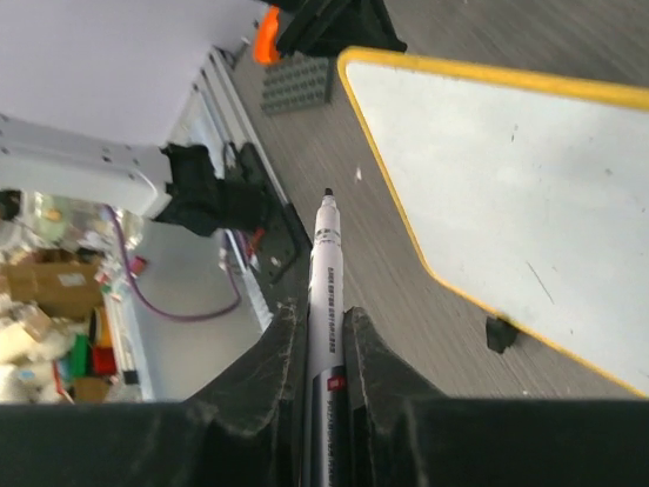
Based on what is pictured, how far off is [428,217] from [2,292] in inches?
123.61

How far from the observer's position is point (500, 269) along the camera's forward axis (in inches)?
12.75

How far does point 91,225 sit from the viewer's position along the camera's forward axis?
94.8cm

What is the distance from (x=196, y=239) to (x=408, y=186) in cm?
52.5

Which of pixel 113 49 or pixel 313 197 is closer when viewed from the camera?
pixel 313 197

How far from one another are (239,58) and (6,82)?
325mm

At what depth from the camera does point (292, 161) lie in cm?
63.0

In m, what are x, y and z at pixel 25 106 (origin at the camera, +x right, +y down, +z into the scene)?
(-0.437, -0.200, 0.753)

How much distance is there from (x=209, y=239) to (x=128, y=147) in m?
0.265

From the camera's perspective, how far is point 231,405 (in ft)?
0.254

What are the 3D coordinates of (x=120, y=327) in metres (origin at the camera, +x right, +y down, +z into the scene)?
(-0.402, 0.166, 1.009)

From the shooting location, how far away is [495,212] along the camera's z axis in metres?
0.281

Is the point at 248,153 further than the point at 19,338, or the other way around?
the point at 19,338

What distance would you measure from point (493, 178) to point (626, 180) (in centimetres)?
7.4

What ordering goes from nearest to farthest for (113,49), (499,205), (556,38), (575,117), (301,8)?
(575,117), (499,205), (301,8), (556,38), (113,49)

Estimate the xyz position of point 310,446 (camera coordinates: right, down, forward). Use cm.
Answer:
(-0.3, 4.0, 10.0)

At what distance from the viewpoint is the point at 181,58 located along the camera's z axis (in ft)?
2.646

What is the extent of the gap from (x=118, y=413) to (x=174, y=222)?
55.6 centimetres

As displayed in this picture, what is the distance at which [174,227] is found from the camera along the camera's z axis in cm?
86.8

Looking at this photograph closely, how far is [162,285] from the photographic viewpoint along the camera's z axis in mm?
883

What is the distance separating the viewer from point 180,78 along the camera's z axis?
0.829 m

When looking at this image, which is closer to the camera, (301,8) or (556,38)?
(301,8)

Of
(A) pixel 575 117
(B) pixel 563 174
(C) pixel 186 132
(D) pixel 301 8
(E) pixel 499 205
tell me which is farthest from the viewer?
(C) pixel 186 132
